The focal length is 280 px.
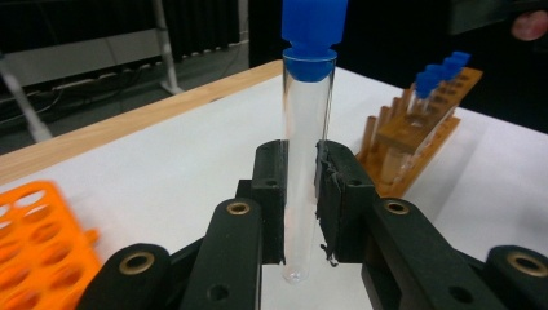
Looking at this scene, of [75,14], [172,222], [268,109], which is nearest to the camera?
[172,222]

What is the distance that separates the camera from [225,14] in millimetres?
2356

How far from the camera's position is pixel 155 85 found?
6.309 ft

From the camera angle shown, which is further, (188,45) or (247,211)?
(188,45)

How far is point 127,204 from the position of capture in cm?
27.6

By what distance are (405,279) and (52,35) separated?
1992mm

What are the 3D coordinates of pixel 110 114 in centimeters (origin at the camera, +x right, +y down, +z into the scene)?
(-94.6, -23.9, 161.3)

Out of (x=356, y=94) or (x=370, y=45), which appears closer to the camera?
(x=356, y=94)

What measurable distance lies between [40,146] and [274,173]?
1.405ft

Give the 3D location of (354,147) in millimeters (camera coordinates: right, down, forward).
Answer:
(105, -10, 367)

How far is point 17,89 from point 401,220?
67.63 inches

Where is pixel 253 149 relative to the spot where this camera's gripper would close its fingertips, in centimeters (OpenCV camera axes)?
(-3.5, -1.6, 24.3)

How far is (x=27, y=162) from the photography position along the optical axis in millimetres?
347

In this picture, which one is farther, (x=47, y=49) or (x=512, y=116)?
(x=47, y=49)

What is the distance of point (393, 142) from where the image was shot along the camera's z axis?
236 millimetres

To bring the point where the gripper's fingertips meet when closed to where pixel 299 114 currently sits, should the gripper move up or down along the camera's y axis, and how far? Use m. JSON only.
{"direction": "up", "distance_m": 0.018}

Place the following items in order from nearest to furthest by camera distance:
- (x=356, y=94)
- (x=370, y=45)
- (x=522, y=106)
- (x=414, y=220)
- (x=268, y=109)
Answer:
1. (x=414, y=220)
2. (x=268, y=109)
3. (x=356, y=94)
4. (x=522, y=106)
5. (x=370, y=45)

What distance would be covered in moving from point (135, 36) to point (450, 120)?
167.1 centimetres

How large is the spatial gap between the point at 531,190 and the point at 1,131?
205.6cm

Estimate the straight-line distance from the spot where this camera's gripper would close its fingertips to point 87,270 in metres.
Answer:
0.15

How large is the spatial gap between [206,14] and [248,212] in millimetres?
2487

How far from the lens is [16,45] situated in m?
1.39

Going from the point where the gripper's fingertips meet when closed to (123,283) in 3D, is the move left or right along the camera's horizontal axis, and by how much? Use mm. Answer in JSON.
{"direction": "left", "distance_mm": 38}

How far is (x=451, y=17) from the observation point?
20.0 centimetres

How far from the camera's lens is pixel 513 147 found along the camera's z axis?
0.39m

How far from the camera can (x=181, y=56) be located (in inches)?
88.19

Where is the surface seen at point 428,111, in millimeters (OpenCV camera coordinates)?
(152, -43, 275)
